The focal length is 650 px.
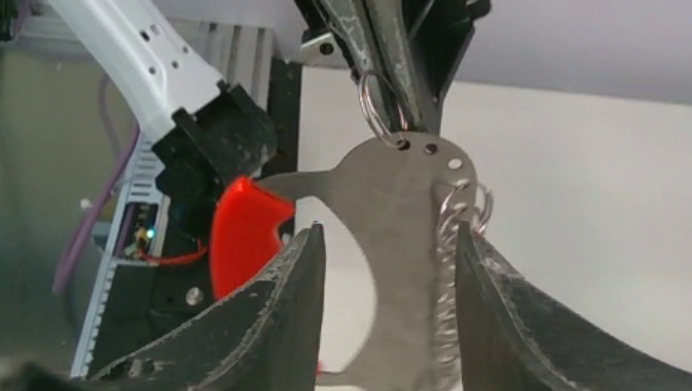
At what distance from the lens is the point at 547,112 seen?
2.599 feet

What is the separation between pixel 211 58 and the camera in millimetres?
770

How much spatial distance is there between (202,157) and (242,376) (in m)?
0.43

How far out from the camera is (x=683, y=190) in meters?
0.73

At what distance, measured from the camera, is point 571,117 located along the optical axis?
79.3 cm

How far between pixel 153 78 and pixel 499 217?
14.73 inches

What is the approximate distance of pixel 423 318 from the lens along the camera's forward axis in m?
0.20

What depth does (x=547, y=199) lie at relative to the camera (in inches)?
27.36

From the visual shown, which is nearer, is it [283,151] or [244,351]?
[244,351]

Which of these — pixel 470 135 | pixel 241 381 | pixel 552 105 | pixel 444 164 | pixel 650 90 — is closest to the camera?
pixel 241 381

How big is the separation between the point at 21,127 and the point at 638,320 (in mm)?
638

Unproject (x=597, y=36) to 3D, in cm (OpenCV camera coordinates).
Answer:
(33.8, -21.4, 83.4)

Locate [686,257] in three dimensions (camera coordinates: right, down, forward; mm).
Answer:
(366, 67, 666)

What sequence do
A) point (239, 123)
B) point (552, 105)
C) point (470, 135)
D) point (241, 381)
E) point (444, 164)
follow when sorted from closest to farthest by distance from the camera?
point (241, 381)
point (444, 164)
point (239, 123)
point (470, 135)
point (552, 105)

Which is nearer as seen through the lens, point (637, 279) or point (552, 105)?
point (637, 279)

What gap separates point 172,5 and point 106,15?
1.115 ft

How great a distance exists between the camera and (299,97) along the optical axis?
0.75m

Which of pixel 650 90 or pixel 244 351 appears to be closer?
pixel 244 351

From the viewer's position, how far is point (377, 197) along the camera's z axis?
19.0 centimetres

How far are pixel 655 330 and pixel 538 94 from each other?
340 millimetres

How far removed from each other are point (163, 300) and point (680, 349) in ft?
1.55

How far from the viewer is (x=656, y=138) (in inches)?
31.03

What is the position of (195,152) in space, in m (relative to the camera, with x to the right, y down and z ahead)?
(-0.112, -0.032, 0.492)
